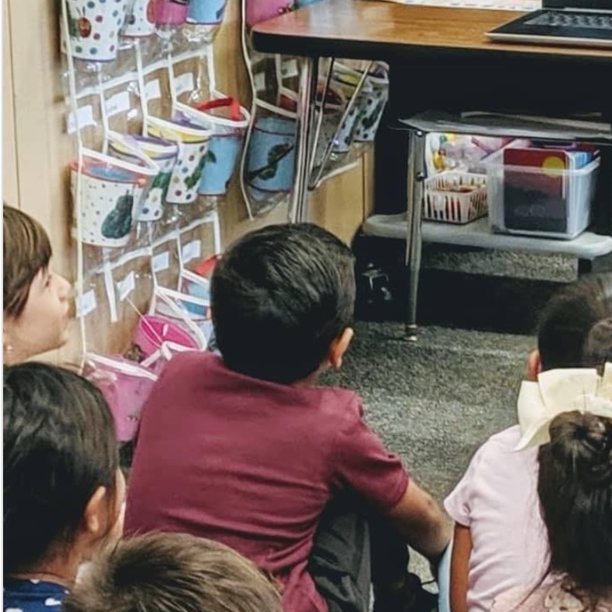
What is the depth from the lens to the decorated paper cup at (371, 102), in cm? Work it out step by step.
Edge pixels: (380, 63), (367, 142)
True span parallel to the image plane ≈ 16.1 cm
Apparent span = √((380 − 367)² + (142 − 63)²) = 80 px
Focal length ≈ 1600 px
Depth = focal length × true span / apparent span = 1600 × 16.1 / 80 = 322.0 cm
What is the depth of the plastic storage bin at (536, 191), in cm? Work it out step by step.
Edge pixels: (486, 190), (596, 190)
True span parallel to the image plane ≈ 22.3 cm
Apparent span = 596 − 486 = 110 px
Depth = focal length × true span / apparent span = 1600 × 22.3 / 110 = 324.4 cm
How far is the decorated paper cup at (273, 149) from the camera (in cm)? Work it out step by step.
Edge pixels: (273, 114), (266, 193)
True span parallel to the image plane ≈ 14.9 cm
Apparent span = √((273 − 266)² + (193 − 114)²) = 79 px
Depth = focal length × true span / apparent span = 1600 × 14.9 / 79 = 301.8 cm
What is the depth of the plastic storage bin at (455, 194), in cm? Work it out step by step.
Edge pixels: (423, 197), (487, 197)
True span parallel to the image plane ≈ 13.6 cm
Apparent span = 487 − 423 = 64 px
Depth = focal length × true span / apparent span = 1600 × 13.6 / 64 = 340.0 cm
